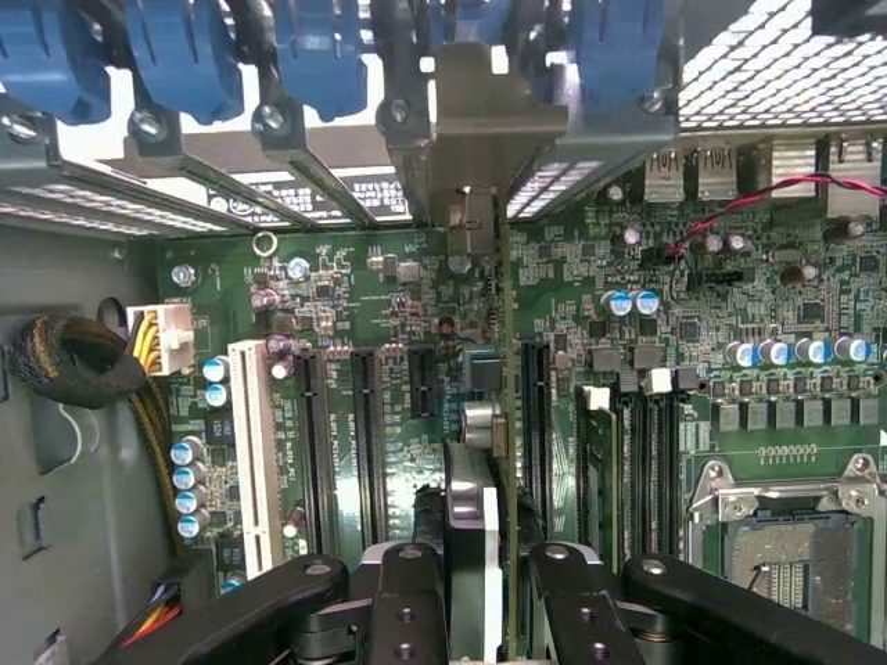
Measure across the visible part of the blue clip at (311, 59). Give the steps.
True size ≈ 1.1 cm
Edge pixels: (278, 64), (360, 52)
Apparent size = √((360 − 278)² + (64 − 52)²) = 83 px
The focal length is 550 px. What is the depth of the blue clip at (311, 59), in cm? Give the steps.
Distance = focal length × true size ÷ apparent size = 550 × 1.1 ÷ 83 = 7.3 cm
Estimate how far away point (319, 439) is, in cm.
20.1
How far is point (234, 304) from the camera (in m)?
0.198
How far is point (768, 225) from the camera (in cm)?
19.7
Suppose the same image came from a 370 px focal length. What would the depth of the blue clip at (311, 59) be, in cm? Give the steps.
Distance = focal length × true size ÷ apparent size = 370 × 1.1 ÷ 83 = 4.9 cm
